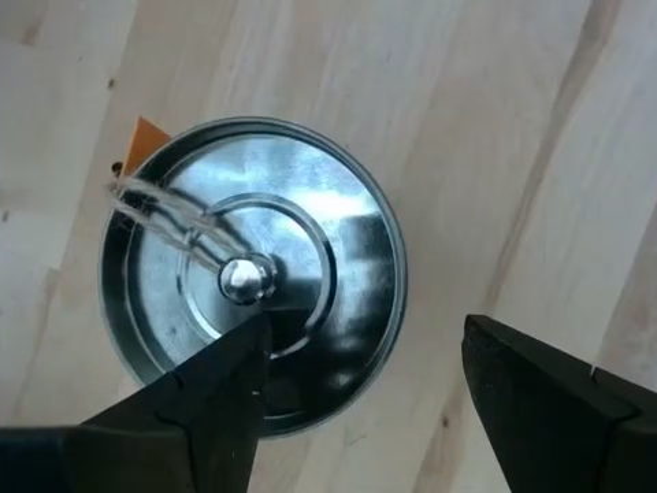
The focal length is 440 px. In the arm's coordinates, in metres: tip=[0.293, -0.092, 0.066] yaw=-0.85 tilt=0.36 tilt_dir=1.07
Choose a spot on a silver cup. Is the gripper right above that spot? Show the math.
Silver cup: pixel (251, 280)
Spot straight below the gripper: (362, 326)
Gap right in the picture ≈ -0.026 m
Gap up in the picture ≈ 0.012 m
Picture right, in the arm's axes = (cos(yaw), sin(yaw)) = (cos(-0.85), sin(-0.85)) = (0.660, -0.751)
Picture up, in the arm's axes = (-sin(yaw), cos(yaw)) = (0.751, 0.660)
Move = gap right · picture right + gap up · picture up = -0.026 · (0.660, -0.751) + 0.012 · (0.751, 0.660) = (-0.008, 0.027) m
New position = tip + move = (0.293, -0.092) + (-0.008, 0.027) = (0.285, -0.065) m
Length of the move = √((-0.008)² + 0.027²) = 0.028 m
Lined up (within 0.02 m)? 0.028 ≥ 0.02, so no
